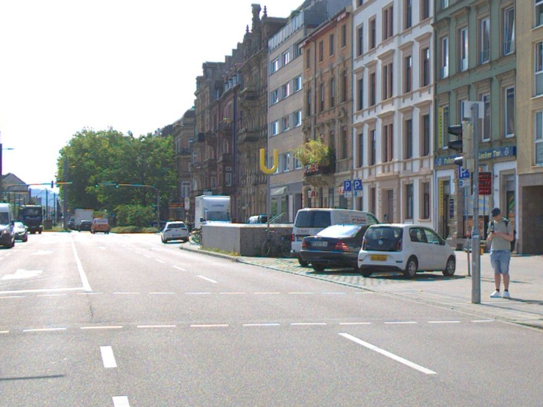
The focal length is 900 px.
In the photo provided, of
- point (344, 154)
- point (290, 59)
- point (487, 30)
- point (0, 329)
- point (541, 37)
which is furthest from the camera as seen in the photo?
point (290, 59)

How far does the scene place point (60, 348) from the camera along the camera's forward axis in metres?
10.6

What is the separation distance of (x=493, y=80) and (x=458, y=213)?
7077 mm

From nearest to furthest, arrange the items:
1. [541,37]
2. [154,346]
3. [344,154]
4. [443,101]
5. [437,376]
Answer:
[437,376], [154,346], [541,37], [443,101], [344,154]

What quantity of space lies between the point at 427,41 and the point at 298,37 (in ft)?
95.6

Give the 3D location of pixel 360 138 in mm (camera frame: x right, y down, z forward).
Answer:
(6015, -4202, 60259)

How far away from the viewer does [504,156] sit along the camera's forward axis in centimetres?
3890

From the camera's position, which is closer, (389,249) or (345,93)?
(389,249)

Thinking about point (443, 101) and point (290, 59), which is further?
point (290, 59)

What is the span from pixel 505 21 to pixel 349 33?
22.7 m

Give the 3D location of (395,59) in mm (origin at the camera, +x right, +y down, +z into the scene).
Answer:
(7335, -8154, 52592)

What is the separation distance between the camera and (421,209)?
49.1 meters

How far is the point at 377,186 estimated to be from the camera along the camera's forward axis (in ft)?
184

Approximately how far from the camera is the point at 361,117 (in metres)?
59.5

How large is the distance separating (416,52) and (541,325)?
38.4 m

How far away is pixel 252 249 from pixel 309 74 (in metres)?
34.1

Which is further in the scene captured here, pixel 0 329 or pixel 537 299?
pixel 537 299

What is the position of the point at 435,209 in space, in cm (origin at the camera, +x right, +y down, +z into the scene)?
(868, 33, 4699)

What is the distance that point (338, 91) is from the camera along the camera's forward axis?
211ft

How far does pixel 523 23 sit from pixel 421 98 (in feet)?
39.3

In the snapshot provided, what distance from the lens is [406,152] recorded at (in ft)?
169

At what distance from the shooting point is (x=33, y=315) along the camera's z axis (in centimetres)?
1394

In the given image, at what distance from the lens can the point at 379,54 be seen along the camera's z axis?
183ft
